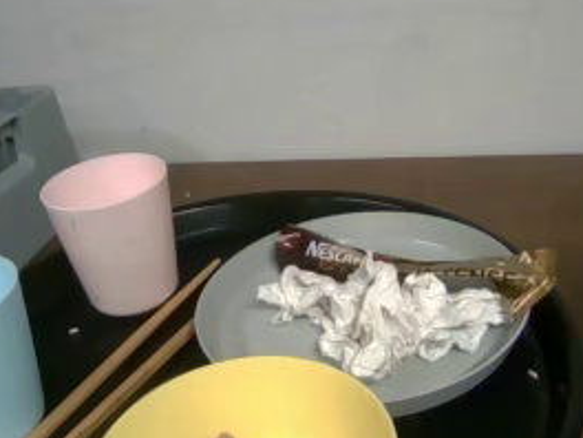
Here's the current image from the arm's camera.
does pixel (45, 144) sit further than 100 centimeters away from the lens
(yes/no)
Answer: no
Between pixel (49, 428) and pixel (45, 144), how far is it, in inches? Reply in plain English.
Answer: distance from pixel (45, 144) to pixel (49, 428) is roughly 11.2 inches
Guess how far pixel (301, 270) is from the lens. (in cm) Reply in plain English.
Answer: The camera is separated from pixel (301, 270) by 43.6 centimeters.
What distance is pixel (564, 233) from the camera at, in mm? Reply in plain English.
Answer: The camera sees pixel (564, 233) at a depth of 484 millimeters.
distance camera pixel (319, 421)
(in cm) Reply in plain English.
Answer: In this image, the depth of pixel (319, 421) is roughly 31.7 centimeters.
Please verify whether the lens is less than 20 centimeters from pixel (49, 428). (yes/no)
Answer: no
